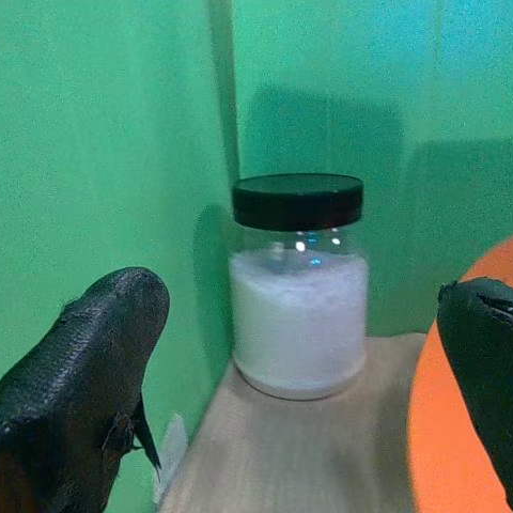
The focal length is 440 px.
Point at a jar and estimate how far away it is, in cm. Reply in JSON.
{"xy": [298, 269], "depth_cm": 32.2}
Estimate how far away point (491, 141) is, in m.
0.366
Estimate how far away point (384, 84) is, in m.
0.363
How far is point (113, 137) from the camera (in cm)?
21.8
